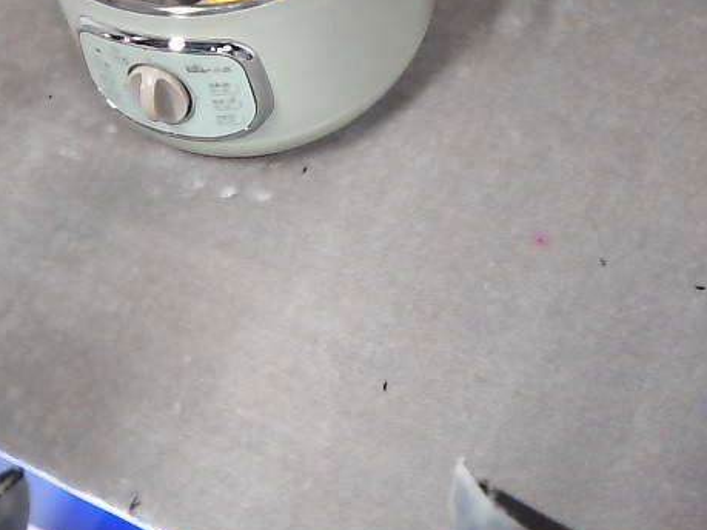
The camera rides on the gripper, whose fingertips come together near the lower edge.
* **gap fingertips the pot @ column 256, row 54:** 317 mm.
